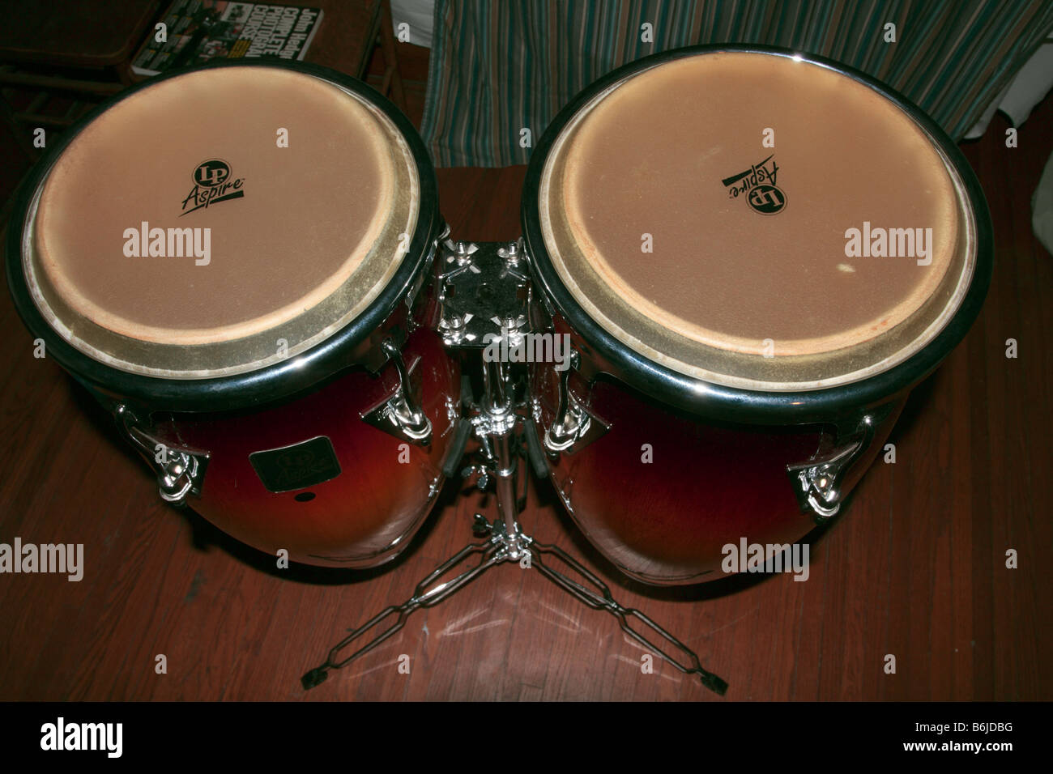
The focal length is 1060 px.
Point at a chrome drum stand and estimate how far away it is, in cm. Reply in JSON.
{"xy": [502, 445], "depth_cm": 94.2}
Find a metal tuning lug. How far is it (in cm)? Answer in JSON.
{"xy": [834, 466], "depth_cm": 75.3}
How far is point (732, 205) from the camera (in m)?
0.747
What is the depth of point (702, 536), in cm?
82.6
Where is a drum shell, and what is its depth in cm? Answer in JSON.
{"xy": [680, 476], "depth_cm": 77.0}
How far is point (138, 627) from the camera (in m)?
1.130
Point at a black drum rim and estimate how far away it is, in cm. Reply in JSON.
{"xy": [752, 398], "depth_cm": 68.2}
